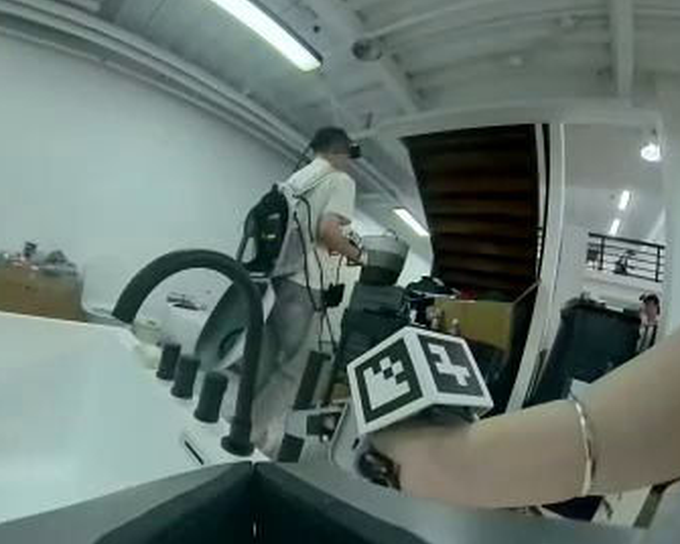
Input: Please determine whether the spot at pixel column 360, row 295 is closer to the camera than the spot at pixel column 1, row 374.
(A) No
(B) Yes
Output: A
Input: Can you see whether the spot at pixel column 419, row 311 or the spot at pixel column 471, row 197 is farther from the camera?
(A) the spot at pixel column 471, row 197
(B) the spot at pixel column 419, row 311
Output: A
Input: Roughly how far is the spot at pixel column 63, row 270 from the spot at pixel column 471, row 197 in the actual scene?
(A) 18.05 m
(B) 10.20 m
(C) 5.77 m
(D) 31.92 m
Output: C
Input: Say which is more distant from the camera: the spot at pixel column 49, row 409 or the spot at pixel column 218, row 35.
(A) the spot at pixel column 49, row 409
(B) the spot at pixel column 218, row 35
Output: B
Input: Please estimate how far the spot at pixel column 360, row 295 lies from the spot at pixel column 49, row 409.
(A) 3.73 m
(B) 11.97 m
(C) 5.50 m
(D) 8.11 m
Output: A
